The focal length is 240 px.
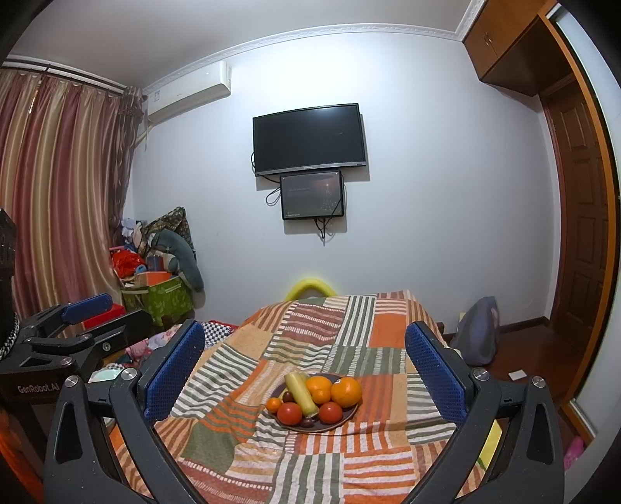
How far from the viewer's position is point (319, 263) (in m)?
1.60

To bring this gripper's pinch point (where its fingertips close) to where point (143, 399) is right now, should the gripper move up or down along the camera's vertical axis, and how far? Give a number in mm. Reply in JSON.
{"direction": "down", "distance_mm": 18}

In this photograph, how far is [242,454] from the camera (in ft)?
0.96

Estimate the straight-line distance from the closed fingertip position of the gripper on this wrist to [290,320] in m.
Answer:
0.69

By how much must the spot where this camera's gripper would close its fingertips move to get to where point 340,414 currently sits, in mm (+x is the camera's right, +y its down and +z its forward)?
(72, 268, 259)

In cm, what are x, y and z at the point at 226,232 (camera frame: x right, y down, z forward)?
(-55.5, -17.7, 168.7)

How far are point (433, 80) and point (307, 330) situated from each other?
1838 mm

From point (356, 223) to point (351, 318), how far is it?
0.83 metres

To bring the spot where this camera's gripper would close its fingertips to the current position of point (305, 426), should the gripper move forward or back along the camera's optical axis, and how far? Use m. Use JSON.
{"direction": "forward", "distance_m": 0.254}

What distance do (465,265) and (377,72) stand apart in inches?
59.12

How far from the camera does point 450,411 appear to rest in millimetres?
61

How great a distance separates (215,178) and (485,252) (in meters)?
2.04

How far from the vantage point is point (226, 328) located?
1078 millimetres

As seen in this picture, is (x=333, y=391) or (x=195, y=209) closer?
(x=333, y=391)

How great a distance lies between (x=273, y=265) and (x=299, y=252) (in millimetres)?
207

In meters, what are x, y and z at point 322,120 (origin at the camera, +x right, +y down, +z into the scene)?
(0.122, -0.871, 1.358)

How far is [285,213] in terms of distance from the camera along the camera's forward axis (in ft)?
4.92

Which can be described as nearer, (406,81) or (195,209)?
(406,81)

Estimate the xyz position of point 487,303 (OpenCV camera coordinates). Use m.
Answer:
(1.188, 0.301, 1.191)

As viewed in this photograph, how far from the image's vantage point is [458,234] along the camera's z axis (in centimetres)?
137.3

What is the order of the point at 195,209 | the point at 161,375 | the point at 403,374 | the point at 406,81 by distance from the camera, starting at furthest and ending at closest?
the point at 195,209, the point at 406,81, the point at 403,374, the point at 161,375

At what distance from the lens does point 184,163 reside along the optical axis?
166.8cm

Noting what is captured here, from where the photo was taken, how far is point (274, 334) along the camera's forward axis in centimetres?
73.9

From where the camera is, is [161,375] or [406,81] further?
[406,81]

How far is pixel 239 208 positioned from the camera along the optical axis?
1638 millimetres

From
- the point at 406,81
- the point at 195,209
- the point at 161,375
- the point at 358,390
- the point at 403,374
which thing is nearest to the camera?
the point at 161,375

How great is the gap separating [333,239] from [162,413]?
1512 mm
